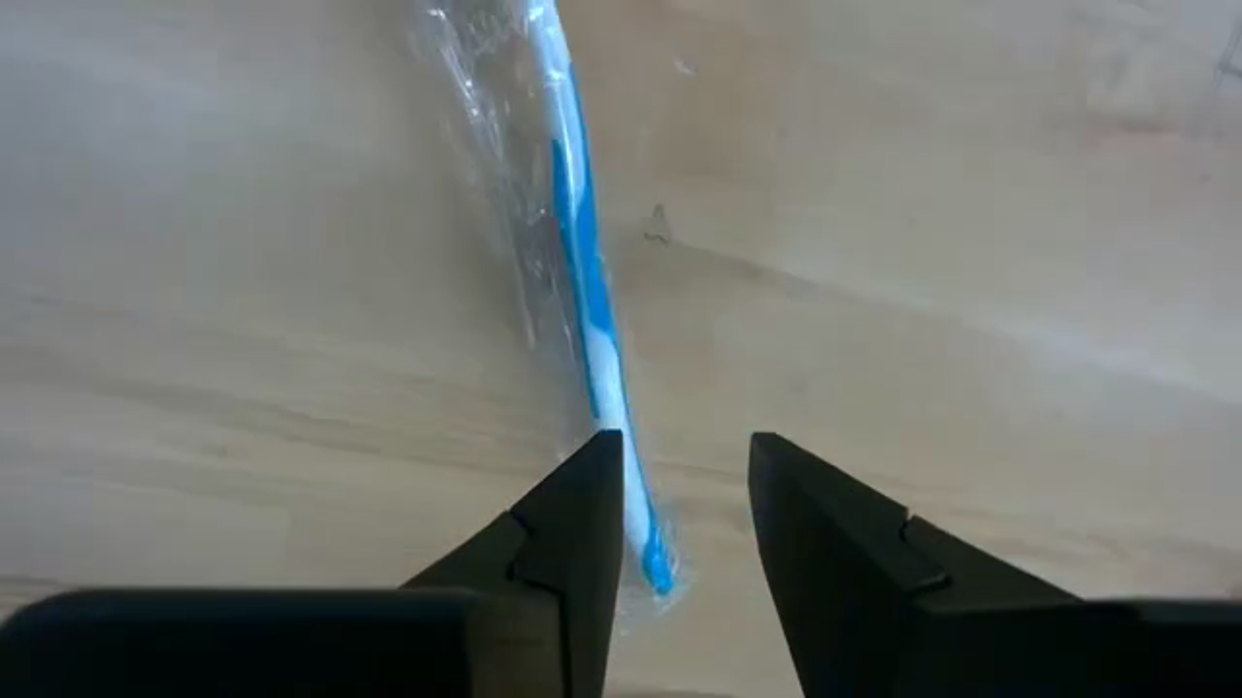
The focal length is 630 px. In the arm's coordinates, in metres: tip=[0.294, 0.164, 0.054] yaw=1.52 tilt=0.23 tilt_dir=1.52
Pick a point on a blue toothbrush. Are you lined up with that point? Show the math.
Blue toothbrush: pixel (588, 309)
Going straight down, the gripper lands at: (631, 381)
Offset right in the picture ≈ -0.010 m
Offset up in the picture ≈ 0.019 m
Picture right, in the arm's axes = (cos(yaw), sin(yaw)) = (cos(1.52), sin(1.52)) = (0.051, 0.999)
Picture up, in the arm's axes = (-sin(yaw), cos(yaw)) = (-0.999, 0.051)
Move = offset right · picture right + offset up · picture up = -0.010 · (0.051, 0.999) + 0.019 · (-0.999, 0.051) = (-0.019, -0.009) m
Goal = tip + move = (0.294, 0.164) + (-0.019, -0.009) = (0.275, 0.155) m
Distance to move = √((-0.019)² + (-0.009)²) = 0.021 m
Lined up (within 0.02 m)? 0.021 ≥ 0.02, so no
